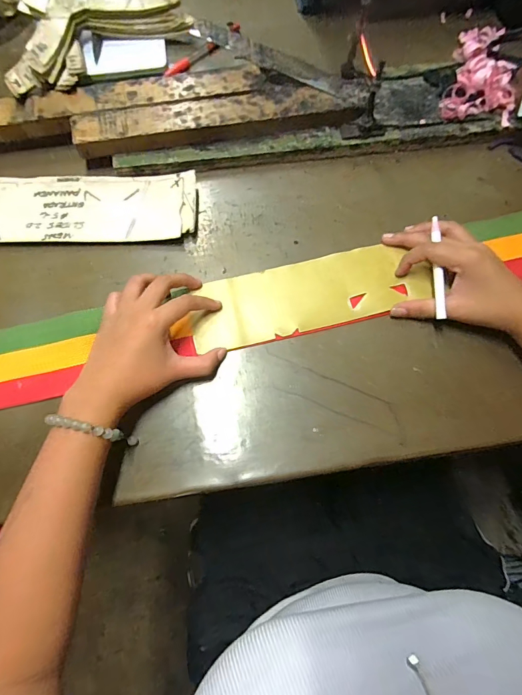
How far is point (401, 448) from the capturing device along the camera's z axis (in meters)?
0.364

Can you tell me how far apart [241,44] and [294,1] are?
16.8 cm

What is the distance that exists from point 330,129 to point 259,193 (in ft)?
0.358

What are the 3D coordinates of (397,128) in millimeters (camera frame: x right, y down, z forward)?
(155, -249, 447)

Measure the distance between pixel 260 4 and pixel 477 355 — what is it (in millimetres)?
542

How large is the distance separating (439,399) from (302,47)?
0.470m

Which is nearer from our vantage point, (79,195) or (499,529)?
(79,195)

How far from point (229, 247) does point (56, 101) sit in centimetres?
24.3

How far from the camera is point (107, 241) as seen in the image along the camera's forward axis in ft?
1.369

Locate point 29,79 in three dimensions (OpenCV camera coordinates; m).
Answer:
(-0.253, -0.293, 0.429)

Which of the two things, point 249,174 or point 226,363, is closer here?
point 226,363

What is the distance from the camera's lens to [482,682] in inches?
7.93

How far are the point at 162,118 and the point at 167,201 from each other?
87 millimetres

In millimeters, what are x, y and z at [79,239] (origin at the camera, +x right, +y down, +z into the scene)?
(-194, -115, 419)

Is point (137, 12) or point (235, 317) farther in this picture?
point (137, 12)

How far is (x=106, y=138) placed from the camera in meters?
0.416

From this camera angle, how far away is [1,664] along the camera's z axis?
242mm

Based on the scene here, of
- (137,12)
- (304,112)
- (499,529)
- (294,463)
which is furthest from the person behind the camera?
(499,529)

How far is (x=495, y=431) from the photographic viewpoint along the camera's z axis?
1.232 feet

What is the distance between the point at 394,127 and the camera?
44.6 cm

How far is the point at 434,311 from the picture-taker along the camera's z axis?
0.381 m

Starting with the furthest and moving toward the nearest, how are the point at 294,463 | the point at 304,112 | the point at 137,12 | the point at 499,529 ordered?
the point at 499,529 > the point at 137,12 > the point at 304,112 > the point at 294,463

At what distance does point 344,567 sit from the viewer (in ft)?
1.410
